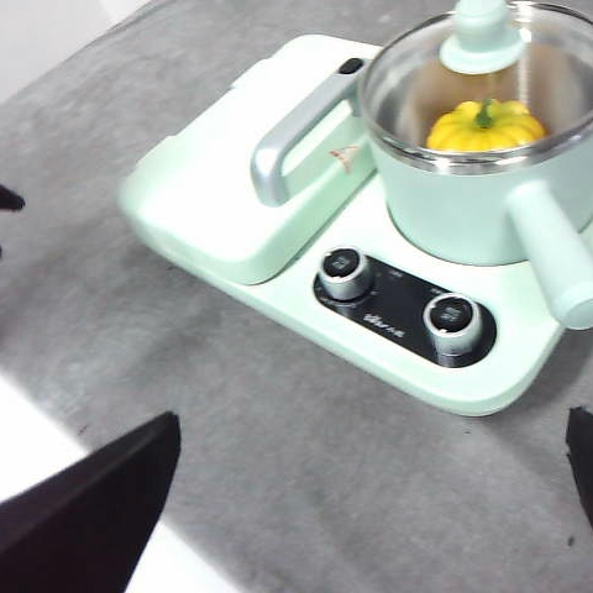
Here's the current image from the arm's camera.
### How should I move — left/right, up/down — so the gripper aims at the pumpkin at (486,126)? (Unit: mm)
right: 76 millimetres and up: 42 millimetres

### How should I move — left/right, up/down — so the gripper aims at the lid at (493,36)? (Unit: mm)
right: 67 millimetres and up: 94 millimetres

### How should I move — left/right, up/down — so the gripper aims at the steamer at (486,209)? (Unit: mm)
right: 65 millimetres and up: 1 millimetre

